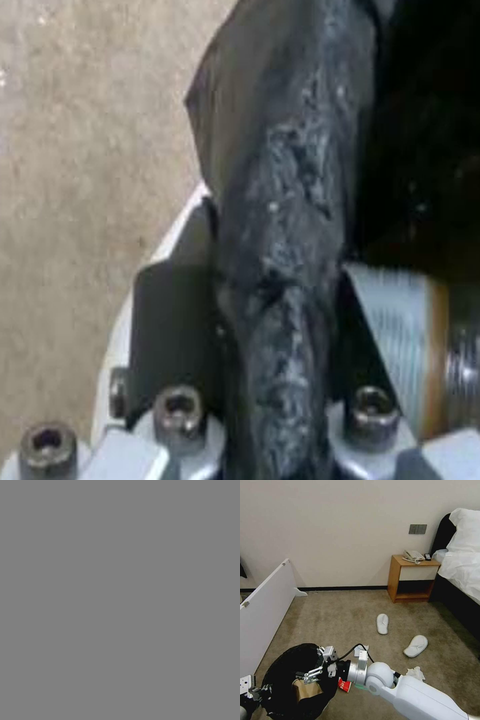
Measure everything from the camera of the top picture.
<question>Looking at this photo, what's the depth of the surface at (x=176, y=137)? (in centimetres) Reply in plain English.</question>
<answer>In this image, the depth of the surface at (x=176, y=137) is roughly 56.6 cm.</answer>
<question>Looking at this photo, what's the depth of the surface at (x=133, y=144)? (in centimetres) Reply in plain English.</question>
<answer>In this image, the depth of the surface at (x=133, y=144) is roughly 54.9 cm.</answer>
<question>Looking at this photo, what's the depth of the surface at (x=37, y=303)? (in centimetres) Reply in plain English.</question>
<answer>In this image, the depth of the surface at (x=37, y=303) is roughly 47.6 cm.</answer>
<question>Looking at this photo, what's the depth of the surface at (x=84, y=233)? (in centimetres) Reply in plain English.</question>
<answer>In this image, the depth of the surface at (x=84, y=233) is roughly 50.7 cm.</answer>
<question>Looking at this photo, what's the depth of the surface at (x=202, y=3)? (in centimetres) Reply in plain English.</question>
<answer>In this image, the depth of the surface at (x=202, y=3) is roughly 63.0 cm.</answer>
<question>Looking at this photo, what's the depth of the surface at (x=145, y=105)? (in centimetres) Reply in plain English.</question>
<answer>In this image, the depth of the surface at (x=145, y=105) is roughly 56.6 cm.</answer>
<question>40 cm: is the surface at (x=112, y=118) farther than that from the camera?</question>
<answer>yes</answer>
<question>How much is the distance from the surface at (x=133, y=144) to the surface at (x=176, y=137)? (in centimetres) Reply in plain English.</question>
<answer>The surface at (x=176, y=137) lies at a distance from the surface at (x=133, y=144) of about 3.9 cm.</answer>
